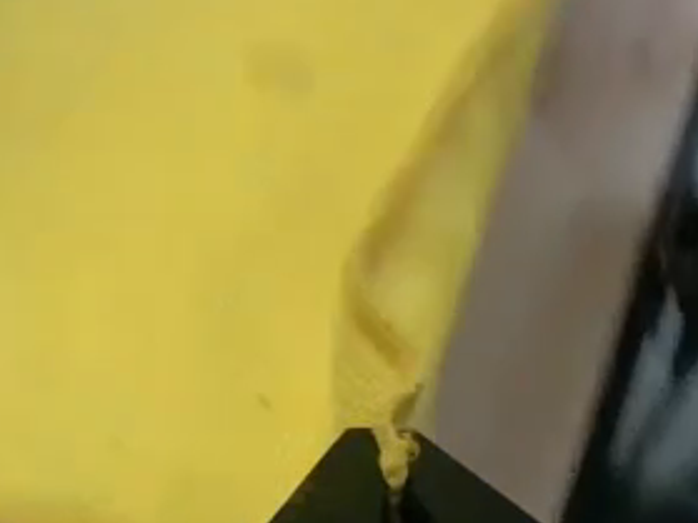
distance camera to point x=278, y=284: 0.236 m
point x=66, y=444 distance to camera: 0.191 m
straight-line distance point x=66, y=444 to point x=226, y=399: 0.045 m
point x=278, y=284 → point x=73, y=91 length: 0.076 m
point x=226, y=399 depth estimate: 0.219 m
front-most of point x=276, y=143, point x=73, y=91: point x=73, y=91
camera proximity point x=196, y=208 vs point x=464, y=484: point x=464, y=484
